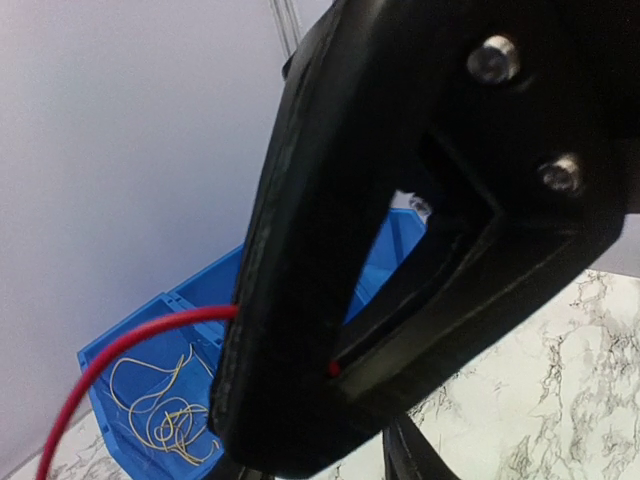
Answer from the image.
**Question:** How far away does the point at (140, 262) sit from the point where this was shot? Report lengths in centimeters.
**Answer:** Depth: 46.8 cm.

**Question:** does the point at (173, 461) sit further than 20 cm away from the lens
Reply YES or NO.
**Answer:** YES.

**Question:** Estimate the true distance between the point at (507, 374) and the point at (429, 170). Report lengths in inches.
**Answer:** Close to 13.5 in.

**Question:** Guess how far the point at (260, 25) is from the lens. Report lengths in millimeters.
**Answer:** That's 553 mm.

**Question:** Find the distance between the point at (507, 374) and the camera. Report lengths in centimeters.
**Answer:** Estimated at 31.1 cm.

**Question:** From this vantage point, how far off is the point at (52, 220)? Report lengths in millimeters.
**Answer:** The depth is 357 mm.

